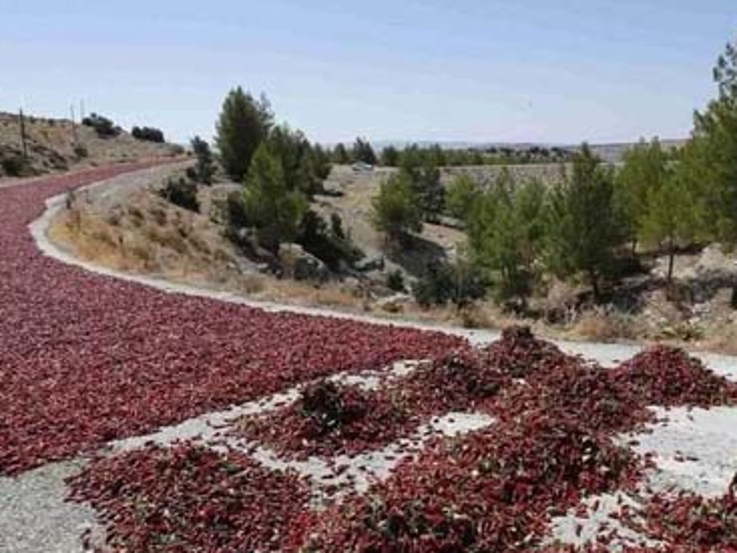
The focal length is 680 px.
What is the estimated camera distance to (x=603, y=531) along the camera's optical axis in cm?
439

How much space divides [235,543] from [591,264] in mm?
28194

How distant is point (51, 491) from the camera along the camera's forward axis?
5944mm

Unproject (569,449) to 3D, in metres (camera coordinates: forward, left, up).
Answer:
(5.36, -1.66, -1.43)

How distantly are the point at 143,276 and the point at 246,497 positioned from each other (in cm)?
1348

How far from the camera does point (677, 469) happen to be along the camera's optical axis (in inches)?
210

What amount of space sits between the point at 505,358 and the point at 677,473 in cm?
311

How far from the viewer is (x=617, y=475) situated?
5.12 metres

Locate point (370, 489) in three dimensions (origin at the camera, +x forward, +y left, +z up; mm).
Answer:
(4829, -22, -1543)

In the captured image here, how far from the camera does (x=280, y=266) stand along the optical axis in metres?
38.0

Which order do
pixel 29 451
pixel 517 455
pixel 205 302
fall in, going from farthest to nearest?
1. pixel 205 302
2. pixel 29 451
3. pixel 517 455

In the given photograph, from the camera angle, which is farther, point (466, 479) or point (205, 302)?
point (205, 302)

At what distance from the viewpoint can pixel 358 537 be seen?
4.26 metres

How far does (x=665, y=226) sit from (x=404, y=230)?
24435 millimetres

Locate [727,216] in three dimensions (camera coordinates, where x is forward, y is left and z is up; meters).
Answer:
(25.69, -14.31, 2.41)

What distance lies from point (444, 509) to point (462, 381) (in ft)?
10.8

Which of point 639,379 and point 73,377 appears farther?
point 73,377

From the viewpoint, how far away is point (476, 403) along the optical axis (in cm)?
731

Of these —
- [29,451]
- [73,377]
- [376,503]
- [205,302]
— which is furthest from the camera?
[205,302]

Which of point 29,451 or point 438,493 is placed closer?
point 438,493

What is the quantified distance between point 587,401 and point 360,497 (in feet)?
9.92

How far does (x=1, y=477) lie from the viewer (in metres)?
6.30

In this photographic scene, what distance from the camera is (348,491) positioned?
5.36m
